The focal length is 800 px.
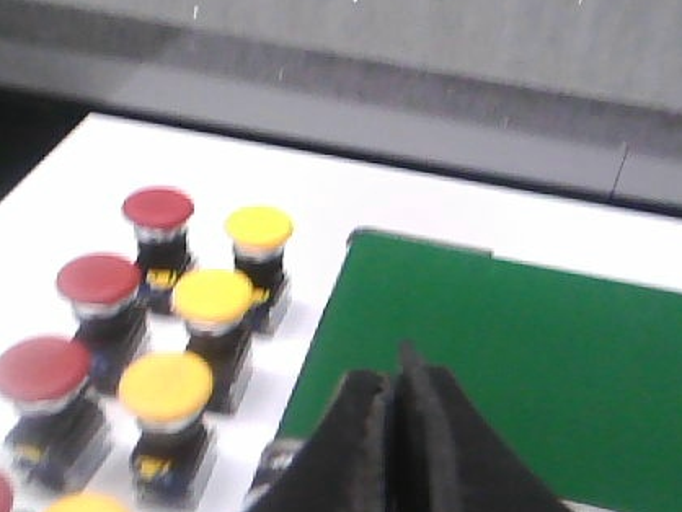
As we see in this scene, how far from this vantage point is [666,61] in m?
0.591

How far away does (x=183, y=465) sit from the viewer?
1.215 feet

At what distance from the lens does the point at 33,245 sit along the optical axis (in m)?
0.528

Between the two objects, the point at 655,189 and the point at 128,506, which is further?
the point at 655,189

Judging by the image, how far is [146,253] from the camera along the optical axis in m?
0.456

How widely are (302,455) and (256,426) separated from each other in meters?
0.352

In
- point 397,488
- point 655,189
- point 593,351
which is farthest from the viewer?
point 655,189

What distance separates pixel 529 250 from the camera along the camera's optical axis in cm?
55.1

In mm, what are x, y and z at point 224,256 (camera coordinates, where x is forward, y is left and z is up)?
(529, 76, 0)

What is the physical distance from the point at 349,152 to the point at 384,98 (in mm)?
62

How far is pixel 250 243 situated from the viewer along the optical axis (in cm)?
43.1

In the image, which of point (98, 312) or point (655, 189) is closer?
point (98, 312)

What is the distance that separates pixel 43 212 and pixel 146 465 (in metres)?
0.250

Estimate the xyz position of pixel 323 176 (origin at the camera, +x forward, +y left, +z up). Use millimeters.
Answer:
(605, 13, 60)

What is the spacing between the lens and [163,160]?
2.001 feet

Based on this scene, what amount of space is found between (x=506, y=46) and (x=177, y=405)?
38.2cm

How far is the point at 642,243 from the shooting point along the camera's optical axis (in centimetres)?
56.6

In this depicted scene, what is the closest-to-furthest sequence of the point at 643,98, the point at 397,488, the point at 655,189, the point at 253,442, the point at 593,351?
the point at 397,488
the point at 593,351
the point at 253,442
the point at 643,98
the point at 655,189

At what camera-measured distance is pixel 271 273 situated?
0.454 metres

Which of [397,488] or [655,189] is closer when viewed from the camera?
[397,488]

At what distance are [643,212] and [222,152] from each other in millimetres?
325

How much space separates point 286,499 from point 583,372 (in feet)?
1.061

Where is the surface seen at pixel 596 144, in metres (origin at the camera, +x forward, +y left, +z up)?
(0.568, -0.184, 0.080)
